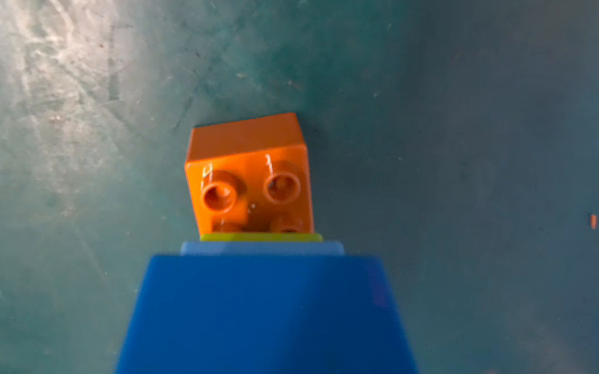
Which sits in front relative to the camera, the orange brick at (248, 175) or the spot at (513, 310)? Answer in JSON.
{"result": "orange brick at (248, 175)"}
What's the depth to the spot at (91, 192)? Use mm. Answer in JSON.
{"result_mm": 114}
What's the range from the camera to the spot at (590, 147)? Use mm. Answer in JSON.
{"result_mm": 141}
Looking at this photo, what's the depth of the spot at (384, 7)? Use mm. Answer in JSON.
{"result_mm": 103}
